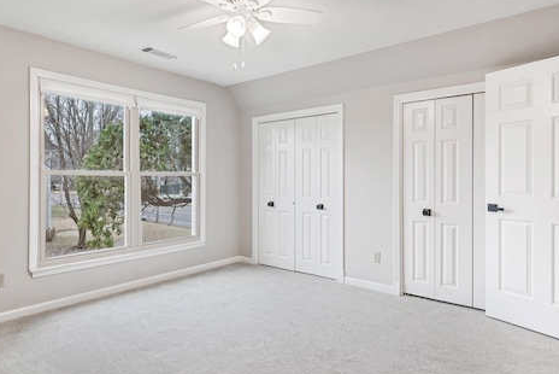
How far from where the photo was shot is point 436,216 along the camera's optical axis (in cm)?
406

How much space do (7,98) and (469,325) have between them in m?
4.46

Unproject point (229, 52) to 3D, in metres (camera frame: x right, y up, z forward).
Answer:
(-0.53, 1.40, 3.88)

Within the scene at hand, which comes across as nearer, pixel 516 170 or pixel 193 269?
pixel 516 170

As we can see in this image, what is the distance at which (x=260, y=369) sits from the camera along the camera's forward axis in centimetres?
246

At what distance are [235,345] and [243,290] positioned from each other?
139 cm

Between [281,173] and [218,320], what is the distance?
2.46m

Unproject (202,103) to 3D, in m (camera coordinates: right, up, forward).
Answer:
(-1.04, 1.13, 4.96)

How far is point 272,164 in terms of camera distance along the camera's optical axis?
5.31 m

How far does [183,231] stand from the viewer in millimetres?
4882

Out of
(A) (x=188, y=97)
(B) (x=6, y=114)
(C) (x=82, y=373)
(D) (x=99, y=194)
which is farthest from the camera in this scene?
(A) (x=188, y=97)

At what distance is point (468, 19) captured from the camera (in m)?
3.27

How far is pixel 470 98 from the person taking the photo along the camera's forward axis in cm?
383

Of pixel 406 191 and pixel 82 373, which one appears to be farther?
pixel 406 191

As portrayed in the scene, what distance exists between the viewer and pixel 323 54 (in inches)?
160

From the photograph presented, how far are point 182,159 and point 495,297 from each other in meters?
3.70

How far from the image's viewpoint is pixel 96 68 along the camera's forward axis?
147 inches

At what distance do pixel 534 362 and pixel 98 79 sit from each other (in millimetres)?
4401

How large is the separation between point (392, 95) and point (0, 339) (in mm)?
4310

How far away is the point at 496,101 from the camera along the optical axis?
11.4ft

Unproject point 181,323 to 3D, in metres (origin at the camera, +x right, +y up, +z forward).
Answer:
(-0.85, -1.17, 3.15)

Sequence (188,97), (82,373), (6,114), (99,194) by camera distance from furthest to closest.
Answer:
(188,97)
(99,194)
(6,114)
(82,373)
